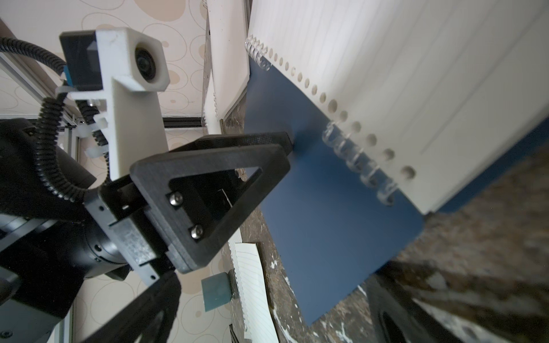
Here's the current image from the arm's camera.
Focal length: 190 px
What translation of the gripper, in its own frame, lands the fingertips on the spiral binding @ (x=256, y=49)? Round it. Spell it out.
Two centimetres to the left / ten centimetres up / fifteen centimetres forward.

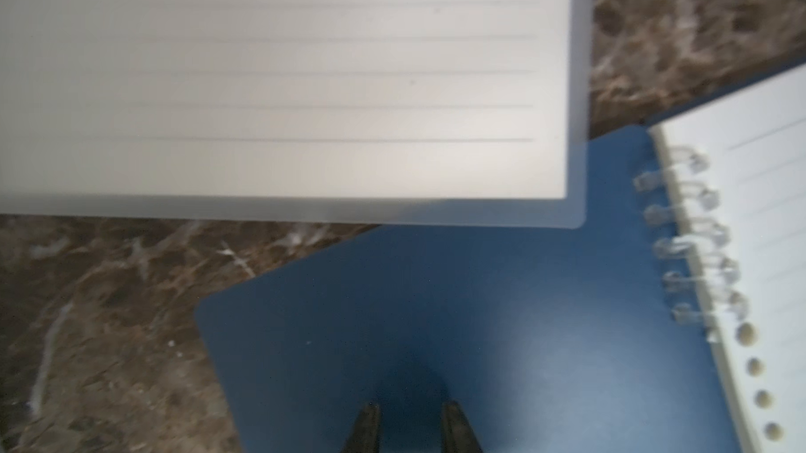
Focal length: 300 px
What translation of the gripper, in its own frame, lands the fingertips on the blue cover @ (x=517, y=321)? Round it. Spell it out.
Three centimetres to the right / three centimetres up / one centimetre forward.

